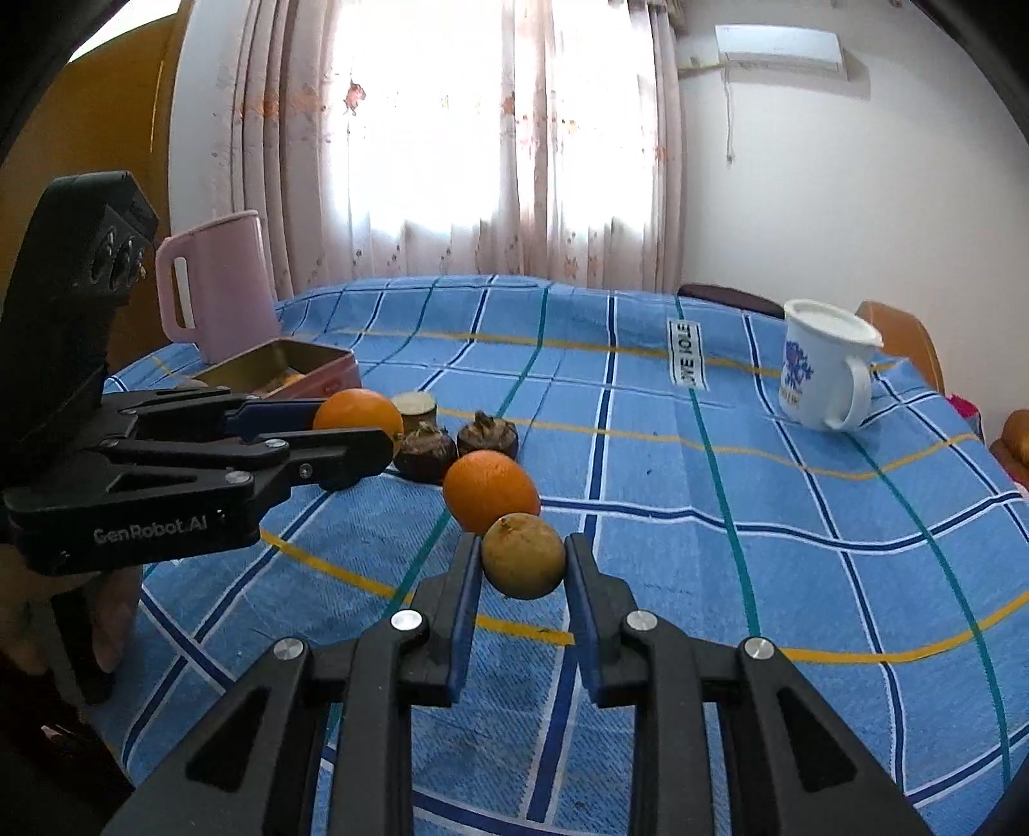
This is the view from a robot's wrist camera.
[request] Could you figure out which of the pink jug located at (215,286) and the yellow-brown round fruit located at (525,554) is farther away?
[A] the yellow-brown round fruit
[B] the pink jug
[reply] [B] the pink jug
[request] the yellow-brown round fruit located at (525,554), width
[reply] 2.4 centimetres
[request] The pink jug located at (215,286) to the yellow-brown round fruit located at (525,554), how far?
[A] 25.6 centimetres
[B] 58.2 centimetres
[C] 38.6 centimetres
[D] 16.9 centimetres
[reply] [B] 58.2 centimetres
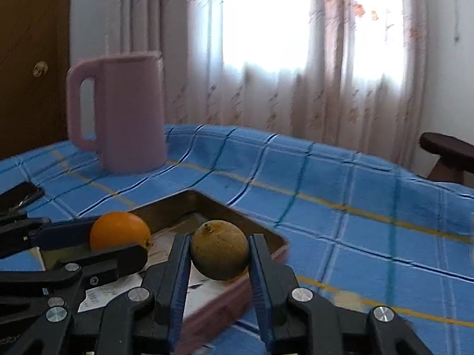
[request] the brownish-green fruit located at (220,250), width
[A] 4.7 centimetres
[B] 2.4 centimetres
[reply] [B] 2.4 centimetres
